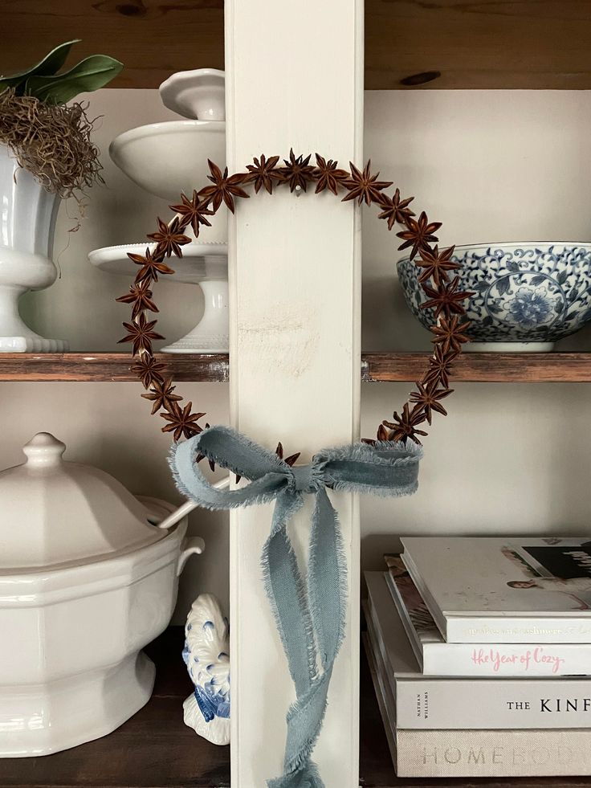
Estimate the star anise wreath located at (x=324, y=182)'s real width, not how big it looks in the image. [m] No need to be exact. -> For the star anise wreath located at (x=324, y=182), the width is 0.22 m.
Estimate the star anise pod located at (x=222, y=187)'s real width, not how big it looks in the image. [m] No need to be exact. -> For the star anise pod located at (x=222, y=187), the width is 0.03 m.
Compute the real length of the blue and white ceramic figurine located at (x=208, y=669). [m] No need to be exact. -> Along its longest axis, the blue and white ceramic figurine located at (x=208, y=669) measures 0.12 m.
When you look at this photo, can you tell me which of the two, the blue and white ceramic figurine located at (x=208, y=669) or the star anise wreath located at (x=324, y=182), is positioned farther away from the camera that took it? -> Ranking the blue and white ceramic figurine located at (x=208, y=669) and the star anise wreath located at (x=324, y=182) by depth, the farther comes out as the blue and white ceramic figurine.
